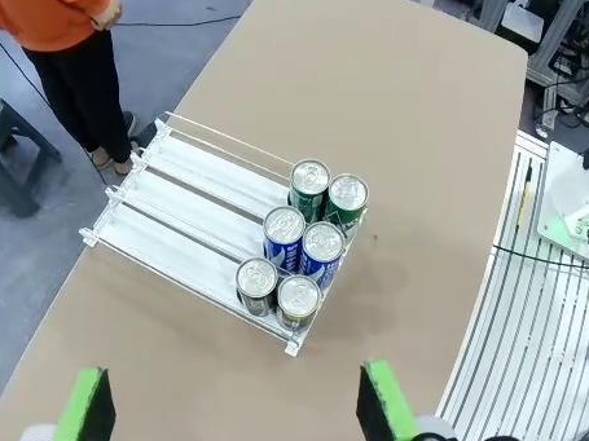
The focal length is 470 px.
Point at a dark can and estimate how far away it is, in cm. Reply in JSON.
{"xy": [325, 241], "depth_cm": 55.7}
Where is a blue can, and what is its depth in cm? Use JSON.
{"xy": [284, 224], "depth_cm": 56.7}
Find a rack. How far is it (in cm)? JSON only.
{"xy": [187, 212], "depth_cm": 73.4}
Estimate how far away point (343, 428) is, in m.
0.60
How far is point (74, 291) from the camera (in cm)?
70.4
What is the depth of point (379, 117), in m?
0.78
